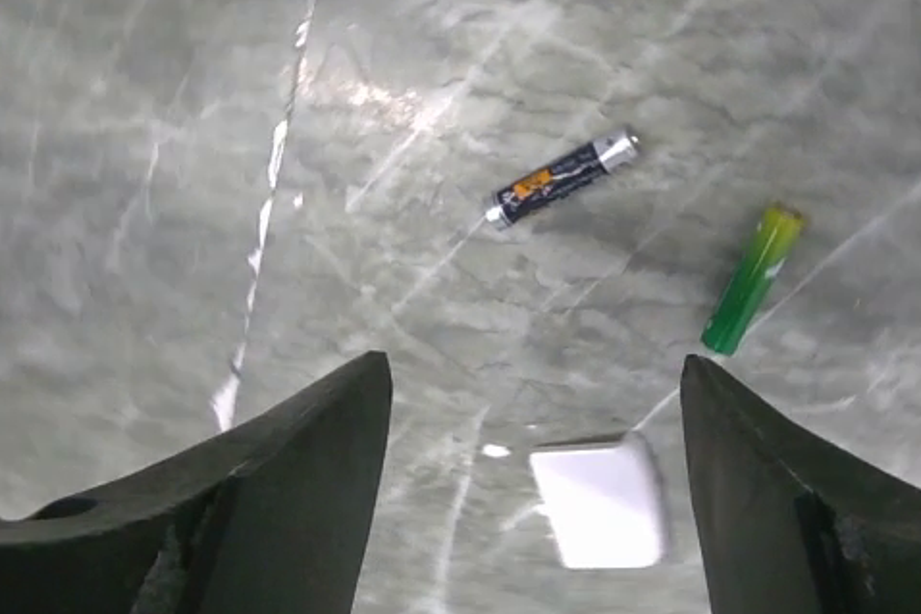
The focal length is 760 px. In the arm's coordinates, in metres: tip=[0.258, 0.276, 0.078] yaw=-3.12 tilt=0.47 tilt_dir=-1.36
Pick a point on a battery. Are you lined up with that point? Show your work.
Battery: at (615, 151)
Spot straight below the gripper: (565, 248)
Error right in the image ≈ 0.014 m
Error up in the image ≈ 0.030 m
Image right, in the arm's axes = (cos(yaw), sin(yaw)) = (cos(-3.12), sin(-3.12)) = (-1.000, -0.022)
Image up, in the arm's axes = (-sin(yaw), cos(yaw)) = (0.022, -1.000)
Move = error right · image right + error up · image up = 0.014 · (-1.000, -0.022) + 0.030 · (0.022, -1.000) = (-0.013, -0.030) m
Target = tip + move = (0.258, 0.276) + (-0.013, -0.030) = (0.245, 0.246) m
Distance to move = √((-0.013)² + (-0.030)²) = 0.033 m
Lined up (within 0.02 m)? 0.033 ≥ 0.02, so no
